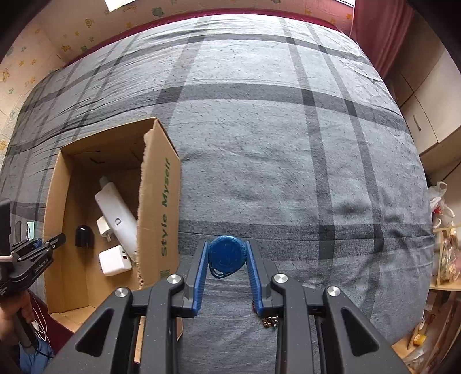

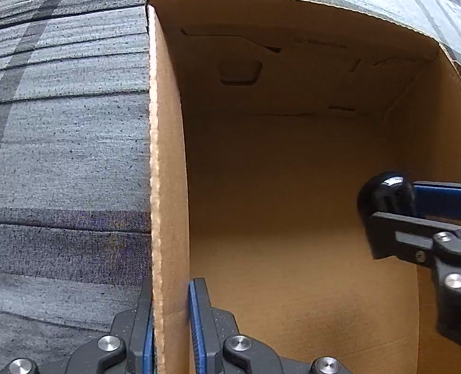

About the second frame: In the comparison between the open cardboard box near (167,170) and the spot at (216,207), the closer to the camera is the open cardboard box near (167,170).
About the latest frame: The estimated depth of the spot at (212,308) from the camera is 9.7 cm.
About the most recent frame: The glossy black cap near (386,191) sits 13.4 cm from the camera.
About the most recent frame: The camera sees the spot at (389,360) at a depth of 18.5 cm.
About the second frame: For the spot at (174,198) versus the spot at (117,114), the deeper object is the spot at (117,114).
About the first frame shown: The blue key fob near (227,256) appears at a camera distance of 10.6 cm.
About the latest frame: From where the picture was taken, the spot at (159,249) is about 8.7 cm away.
